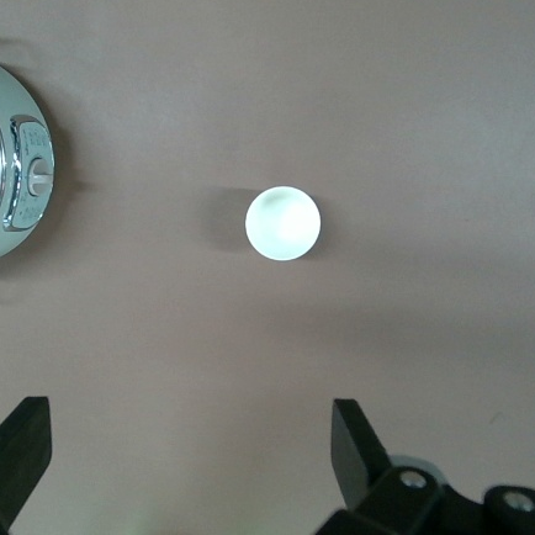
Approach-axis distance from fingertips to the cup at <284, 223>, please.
~34.1 cm
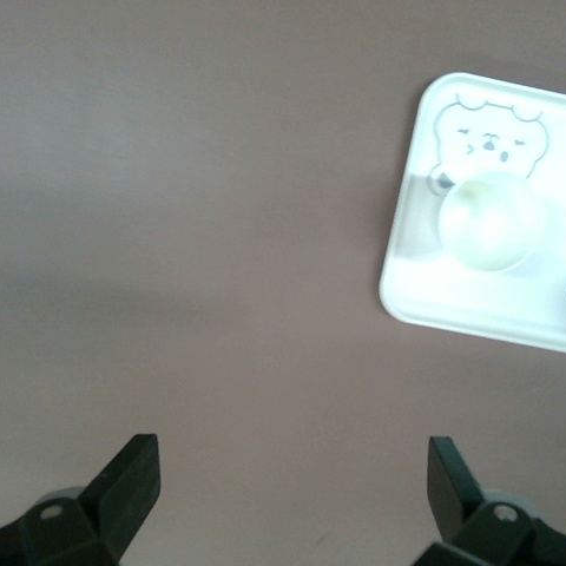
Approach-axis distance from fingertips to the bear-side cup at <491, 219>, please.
~25.4 cm
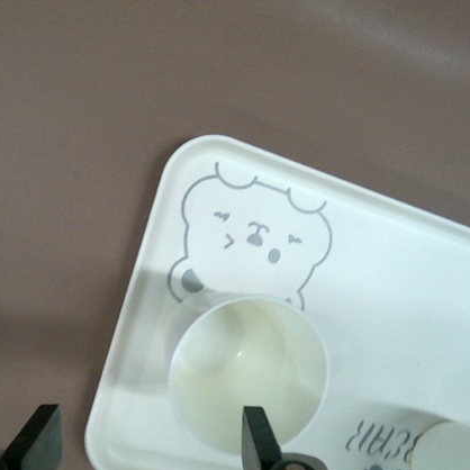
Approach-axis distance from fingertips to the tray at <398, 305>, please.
~13.4 cm
